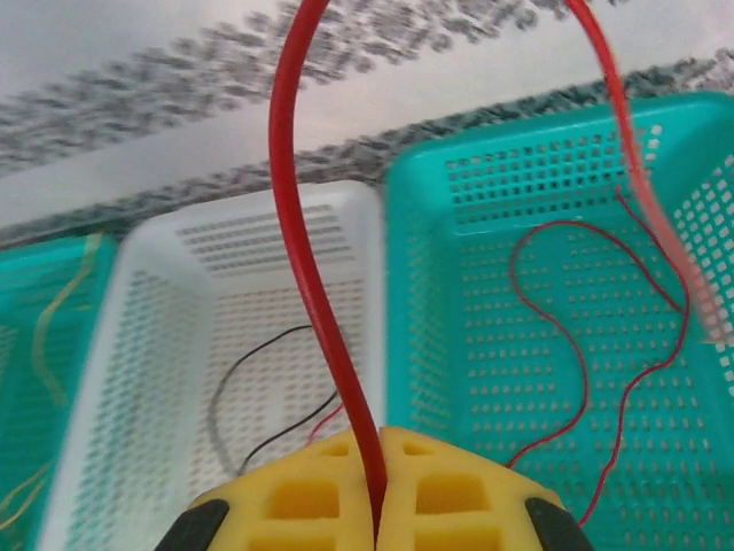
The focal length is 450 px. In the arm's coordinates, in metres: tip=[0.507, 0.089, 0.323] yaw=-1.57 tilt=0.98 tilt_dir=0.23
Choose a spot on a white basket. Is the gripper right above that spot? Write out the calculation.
White basket: at (202, 289)
Where the gripper would land: (489, 500)
Error right in the image: about -0.279 m
Error up in the image: about 0.212 m
Image right, in the arm's axes = (cos(yaw), sin(yaw)) = (cos(-1.57), sin(-1.57)) = (0.001, -1.000)
Image up, in the arm's axes = (-sin(yaw), cos(yaw)) = (1.000, 0.001)
Move = error right * image right + error up * image up = -0.279 * (0.001, -1.000) + 0.212 * (1.000, 0.001) = (0.212, 0.279) m
Goal = tip + move = (0.507, 0.089) + (0.212, 0.279) = (0.719, 0.368) m
Length of the move = sqrt(0.212^2 + 0.279^2) = 0.350 m
Lined up (within 0.02 m)? 0.350 >= 0.02, so no
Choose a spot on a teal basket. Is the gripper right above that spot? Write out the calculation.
Teal basket: at (485, 375)
Where the gripper would land: (489, 500)
Error right in the image: about 0.009 m
Error up in the image: about 0.097 m
Image right, in the arm's axes = (cos(yaw), sin(yaw)) = (cos(-1.57), sin(-1.57)) = (0.001, -1.000)
Image up, in the arm's axes = (-sin(yaw), cos(yaw)) = (1.000, 0.001)
Move = error right * image right + error up * image up = 0.009 * (0.001, -1.000) + 0.097 * (1.000, 0.001) = (0.097, -0.009) m
Goal = tip + move = (0.507, 0.089) + (0.097, -0.009) = (0.604, 0.080) m
Length of the move = sqrt(0.097^2 + (-0.009)^2) = 0.097 m
Lined up (within 0.02 m)? 0.097 >= 0.02, so no
